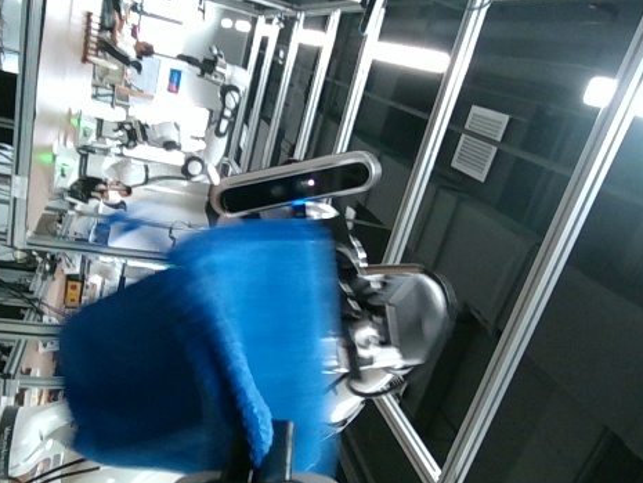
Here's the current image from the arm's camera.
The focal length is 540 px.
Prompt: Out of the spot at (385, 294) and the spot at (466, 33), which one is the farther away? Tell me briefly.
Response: Farther: the spot at (466, 33)

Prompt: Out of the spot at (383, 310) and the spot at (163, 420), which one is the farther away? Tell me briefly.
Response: Farther: the spot at (383, 310)

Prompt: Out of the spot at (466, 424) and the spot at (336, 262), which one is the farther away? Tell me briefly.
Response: Farther: the spot at (466, 424)

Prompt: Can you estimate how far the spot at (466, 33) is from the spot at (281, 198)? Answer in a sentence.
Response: I get 125.3 cm.

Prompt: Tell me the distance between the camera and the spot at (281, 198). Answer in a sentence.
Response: I'd estimate 36.1 cm.

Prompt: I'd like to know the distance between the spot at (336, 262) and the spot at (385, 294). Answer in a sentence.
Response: They're about 3.6 cm apart.

